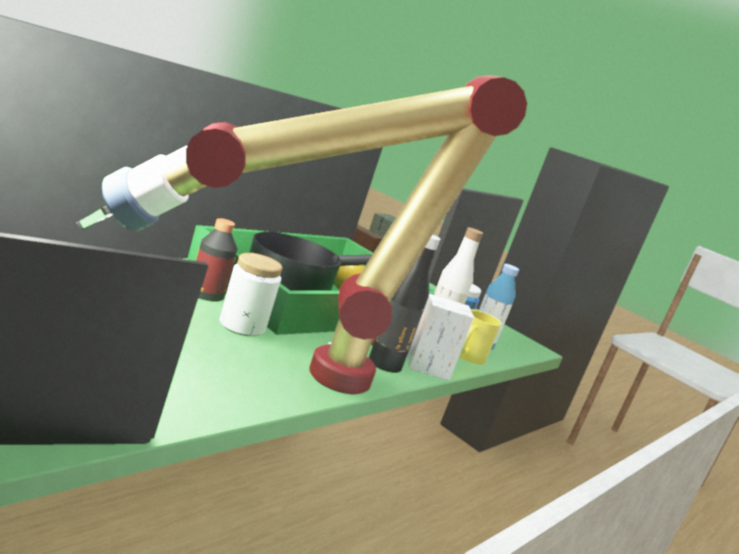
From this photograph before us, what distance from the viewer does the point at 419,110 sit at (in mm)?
872

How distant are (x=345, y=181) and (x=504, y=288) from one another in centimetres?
62.0

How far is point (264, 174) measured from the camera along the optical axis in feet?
5.156

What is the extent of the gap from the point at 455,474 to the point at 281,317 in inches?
48.93

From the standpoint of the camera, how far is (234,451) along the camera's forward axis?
6.074ft

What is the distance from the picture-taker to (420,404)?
2511 millimetres

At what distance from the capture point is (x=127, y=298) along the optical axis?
621 mm

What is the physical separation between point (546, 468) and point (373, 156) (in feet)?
4.212

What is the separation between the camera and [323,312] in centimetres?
115.1

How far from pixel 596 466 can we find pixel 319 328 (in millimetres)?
1737

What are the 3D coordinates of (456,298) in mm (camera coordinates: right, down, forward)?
(163, 41, 1258)

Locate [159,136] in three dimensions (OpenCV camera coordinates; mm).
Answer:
(-418, -281, 1339)

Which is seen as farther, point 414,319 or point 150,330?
point 414,319

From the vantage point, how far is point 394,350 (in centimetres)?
108.8

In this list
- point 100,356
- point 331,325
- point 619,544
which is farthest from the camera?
point 331,325

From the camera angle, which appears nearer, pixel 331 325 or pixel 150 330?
pixel 150 330

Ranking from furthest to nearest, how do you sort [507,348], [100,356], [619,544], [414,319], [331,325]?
[507,348], [331,325], [414,319], [619,544], [100,356]

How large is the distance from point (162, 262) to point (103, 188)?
31.5 cm

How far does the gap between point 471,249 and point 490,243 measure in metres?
1.696

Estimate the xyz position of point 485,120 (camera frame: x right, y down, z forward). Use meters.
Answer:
(0.151, -0.204, 0.874)

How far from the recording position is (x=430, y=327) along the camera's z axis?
1.118 m

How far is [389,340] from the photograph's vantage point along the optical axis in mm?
1085
